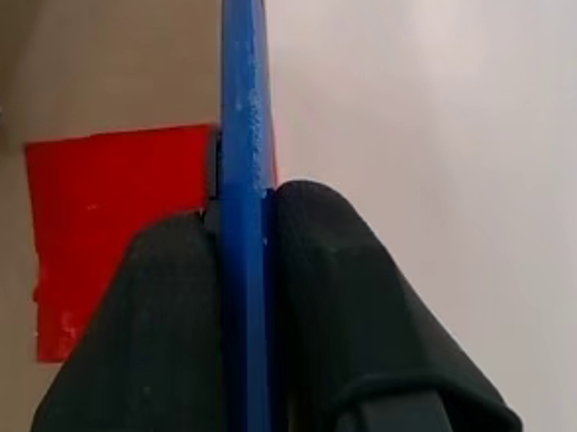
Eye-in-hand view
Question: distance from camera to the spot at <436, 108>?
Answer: 25 cm.

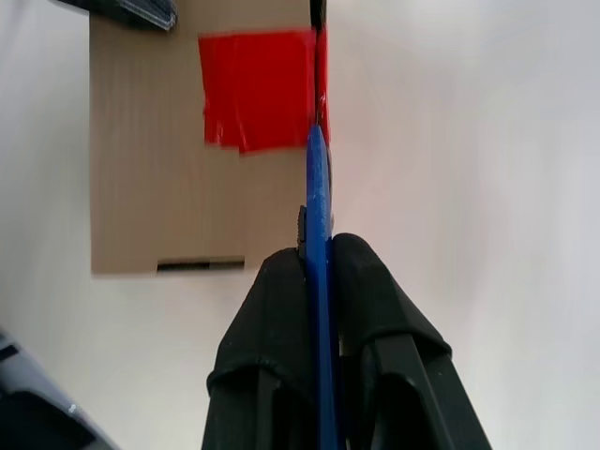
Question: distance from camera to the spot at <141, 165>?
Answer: 14 cm.

